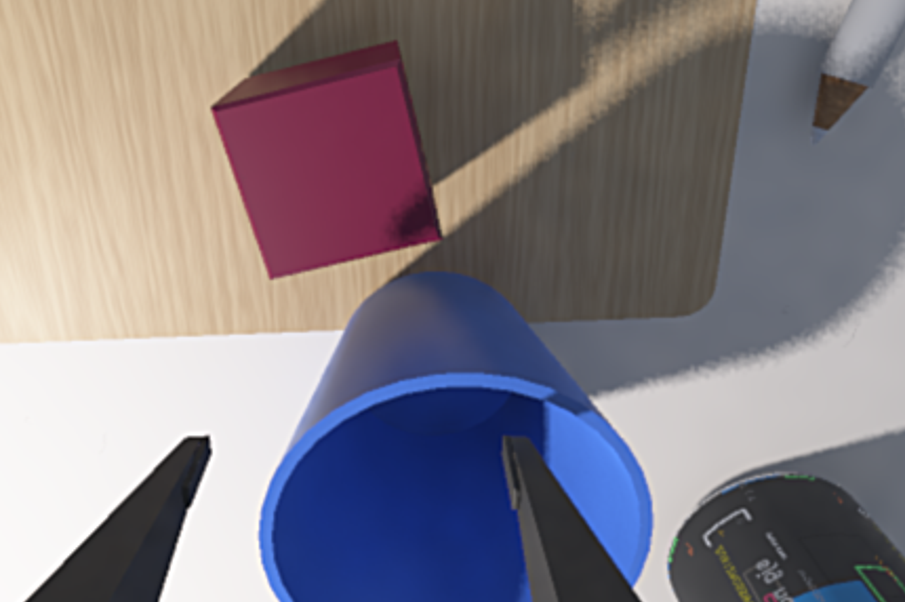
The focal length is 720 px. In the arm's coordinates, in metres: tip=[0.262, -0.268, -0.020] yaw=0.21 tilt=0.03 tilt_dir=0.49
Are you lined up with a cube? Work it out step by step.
Cube: pixel (329, 161)
Spot straight below the gripper: (361, 370)
Offset right in the picture ~ -0.007 m
Offset up in the picture ~ 0.049 m
Picture right, in the arm's axes = (cos(yaw), sin(yaw)) = (cos(0.21), sin(0.21)) = (0.978, 0.208)
Picture up, in the arm's axes = (-sin(yaw), cos(yaw)) = (-0.208, 0.978)
Move = offset right * picture right + offset up * picture up = -0.007 * (0.978, 0.208) + 0.049 * (-0.208, 0.978) = (-0.017, 0.046) m
New position = tip + move = (0.262, -0.268) + (-0.017, 0.046) = (0.245, -0.222) m
Length of the move = sqrt((-0.017)**2 + 0.046**2) = 0.049 m
Lined up (within 0.02 m)? 0.049 >= 0.02, so no
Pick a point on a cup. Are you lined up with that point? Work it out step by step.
Cup: pixel (430, 485)
Spot straight below the gripper: (361, 370)
Offset right in the picture ~ 0.018 m
Offset up in the picture ~ -0.062 m
Picture right, in the arm's axes = (cos(yaw), sin(yaw)) = (cos(0.21), sin(0.21)) = (0.978, 0.208)
Picture up, in the arm's axes = (-sin(yaw), cos(yaw)) = (-0.208, 0.978)
Move = offset right * picture right + offset up * picture up = 0.018 * (0.978, 0.208) + (-0.062) * (-0.208, 0.978) = (0.030, -0.057) m
New position = tip + move = (0.262, -0.268) + (0.030, -0.057) = (0.292, -0.325) m
Length of the move = sqrt(0.030**2 + (-0.057)**2) = 0.064 m
Lined up (within 0.02 m)? 0.064 >= 0.02, so no
